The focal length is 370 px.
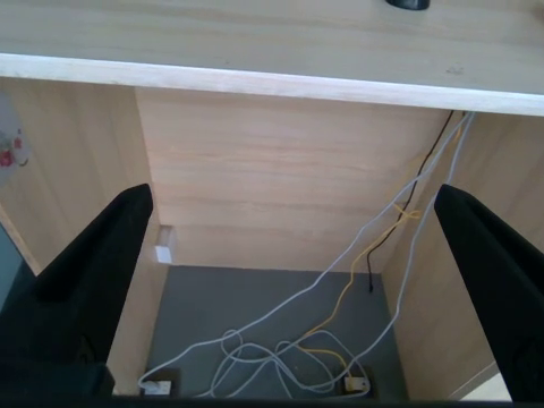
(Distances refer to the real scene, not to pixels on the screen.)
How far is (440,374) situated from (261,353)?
471 millimetres

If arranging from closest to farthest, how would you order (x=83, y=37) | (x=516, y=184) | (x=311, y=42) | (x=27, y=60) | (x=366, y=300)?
(x=27, y=60), (x=83, y=37), (x=311, y=42), (x=516, y=184), (x=366, y=300)

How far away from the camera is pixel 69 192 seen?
1.729 feet

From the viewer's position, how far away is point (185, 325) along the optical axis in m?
1.112

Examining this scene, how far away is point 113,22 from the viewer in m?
0.301

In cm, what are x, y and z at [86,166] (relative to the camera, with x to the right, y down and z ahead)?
(-28.5, -5.8, 58.0)

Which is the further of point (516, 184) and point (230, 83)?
point (516, 184)

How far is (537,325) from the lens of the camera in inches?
3.32

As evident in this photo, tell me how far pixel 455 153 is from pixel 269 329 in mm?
699

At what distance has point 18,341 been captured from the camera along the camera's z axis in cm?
7.3

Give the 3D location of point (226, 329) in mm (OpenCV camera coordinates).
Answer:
(-135, 373, 1113)

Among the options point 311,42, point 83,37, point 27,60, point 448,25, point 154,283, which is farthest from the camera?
point 154,283

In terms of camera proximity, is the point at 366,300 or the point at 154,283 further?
the point at 366,300

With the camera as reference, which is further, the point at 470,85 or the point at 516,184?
the point at 516,184

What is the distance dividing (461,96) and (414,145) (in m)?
0.681

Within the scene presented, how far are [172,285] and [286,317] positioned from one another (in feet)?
1.216

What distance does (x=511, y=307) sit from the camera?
0.307 ft

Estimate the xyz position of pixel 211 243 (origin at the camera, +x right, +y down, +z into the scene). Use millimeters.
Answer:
(-182, 121, 1147)

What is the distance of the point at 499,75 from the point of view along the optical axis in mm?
301

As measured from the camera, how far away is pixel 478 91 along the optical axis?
0.269m

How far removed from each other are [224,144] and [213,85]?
0.645 metres

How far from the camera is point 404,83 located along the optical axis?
0.870 ft

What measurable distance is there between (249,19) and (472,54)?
19.7cm
